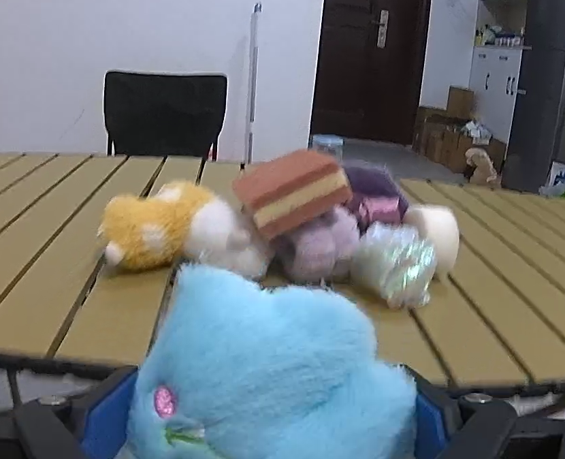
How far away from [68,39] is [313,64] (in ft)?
3.174

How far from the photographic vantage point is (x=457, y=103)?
4.237 metres

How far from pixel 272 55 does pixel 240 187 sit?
1.633 m

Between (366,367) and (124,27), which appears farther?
(124,27)

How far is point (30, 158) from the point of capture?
73.8cm

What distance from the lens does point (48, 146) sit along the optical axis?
190.1 centimetres

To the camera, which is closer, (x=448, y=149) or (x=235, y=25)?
(x=235, y=25)

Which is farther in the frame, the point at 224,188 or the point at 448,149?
the point at 448,149

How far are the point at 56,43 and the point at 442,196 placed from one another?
66.13 inches

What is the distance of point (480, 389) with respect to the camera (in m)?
0.285

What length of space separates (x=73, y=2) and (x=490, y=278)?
6.166 feet

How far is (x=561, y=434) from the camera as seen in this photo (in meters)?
0.084

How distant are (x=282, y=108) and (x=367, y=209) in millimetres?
1591

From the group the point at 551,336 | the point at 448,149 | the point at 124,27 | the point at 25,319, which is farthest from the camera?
the point at 448,149

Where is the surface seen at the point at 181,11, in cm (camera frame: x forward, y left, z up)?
(179.2, 37.9, 83.5)

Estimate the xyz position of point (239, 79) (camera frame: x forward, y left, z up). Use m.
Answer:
(1.898, 0.161, 0.578)

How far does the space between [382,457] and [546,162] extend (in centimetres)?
300.6

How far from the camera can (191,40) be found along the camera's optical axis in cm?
183.2

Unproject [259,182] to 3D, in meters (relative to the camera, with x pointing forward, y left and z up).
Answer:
(0.369, 0.017, 0.034)

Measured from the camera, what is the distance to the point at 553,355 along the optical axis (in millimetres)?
326

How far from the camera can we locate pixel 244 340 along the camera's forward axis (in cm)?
11.7

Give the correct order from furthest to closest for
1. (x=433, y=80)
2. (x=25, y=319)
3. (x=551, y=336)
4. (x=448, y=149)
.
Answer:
(x=433, y=80)
(x=448, y=149)
(x=551, y=336)
(x=25, y=319)

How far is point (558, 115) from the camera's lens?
254.4 cm
